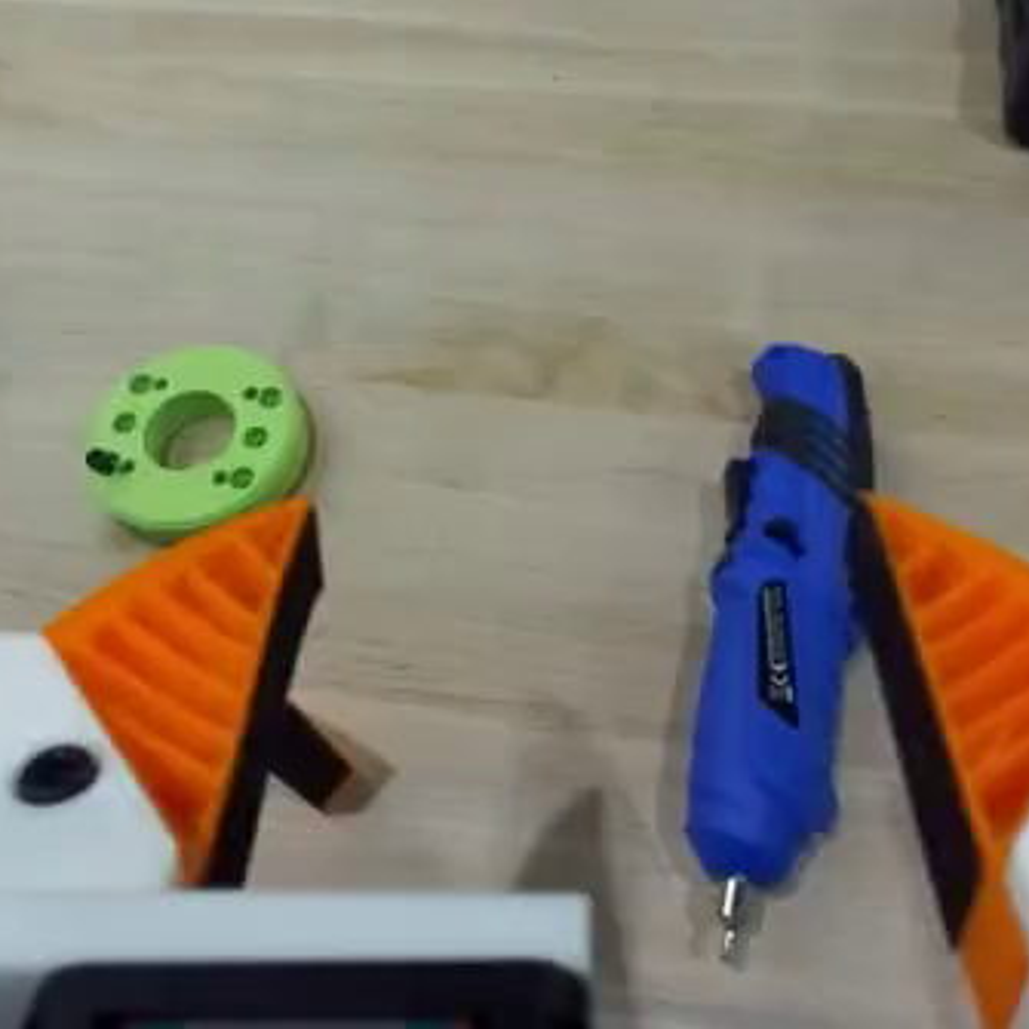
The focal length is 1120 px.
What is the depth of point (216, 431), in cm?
47.9
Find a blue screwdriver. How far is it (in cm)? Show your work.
Position in the image: (781, 597)
Edges: (712, 648), (846, 663)
Size in pixels = sqrt((846 - 712)^2 + (663 - 648)^2) = 135 px
Actual size ≈ 4.6 cm
Depth = focal length * actual size / size in pixels = 1120 * 4.6 / 135 = 38.2 cm
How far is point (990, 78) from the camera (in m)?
0.550
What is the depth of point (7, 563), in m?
0.457
